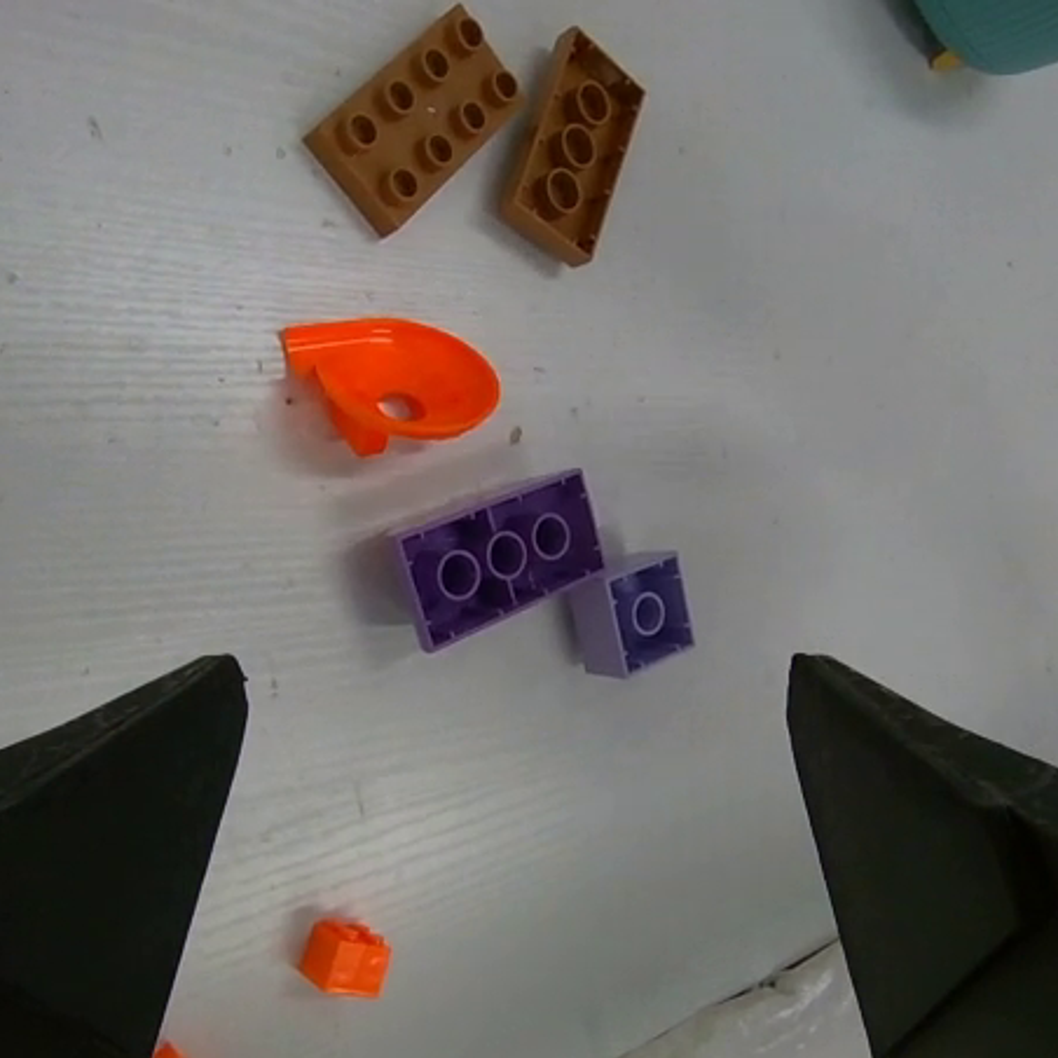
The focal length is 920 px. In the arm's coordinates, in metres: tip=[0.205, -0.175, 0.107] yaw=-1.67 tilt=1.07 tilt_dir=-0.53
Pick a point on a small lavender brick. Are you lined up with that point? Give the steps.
Small lavender brick: at (637, 614)
Spot straight below the gripper: (279, 650)
Error right in the image ≈ 0.111 m
Error up in the image ≈ 0.008 m
Image right, in the arm's axes = (cos(yaw), sin(yaw)) = (cos(-1.67), sin(-1.67)) = (-0.099, -0.995)
Image up, in the arm's axes = (-sin(yaw), cos(yaw)) = (0.995, -0.099)
Move = error right × image right + error up × image up = 0.111 × (-0.099, -0.995) + 0.008 × (0.995, -0.099) = (-0.003, -0.111) m
New position = tip + move = (0.205, -0.175) + (-0.003, -0.111) = (0.202, -0.286) m
Distance to move = √((-0.003)² + (-0.111)²) = 0.111 m
Lined up (within 0.02 m)? 0.111 ≥ 0.02, so no
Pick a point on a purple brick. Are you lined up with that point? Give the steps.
Purple brick: at (497, 555)
Spot straight below the gripper: (279, 650)
Error right in the image ≈ 0.057 m
Error up in the image ≈ 0.025 m
Image right, in the arm's axes = (cos(yaw), sin(yaw)) = (cos(-1.67), sin(-1.67)) = (-0.099, -0.995)
Image up, in the arm's axes = (-sin(yaw), cos(yaw)) = (0.995, -0.099)
Move = error right × image right + error up × image up = 0.057 × (-0.099, -0.995) + 0.025 × (0.995, -0.099) = (0.019, -0.059) m
New position = tip + move = (0.205, -0.175) + (0.019, -0.059) = (0.224, -0.234) m
Distance to move = √(0.019² + (-0.059)²) = 0.062 m
Lined up (within 0.02 m)? 0.062 ≥ 0.02, so no
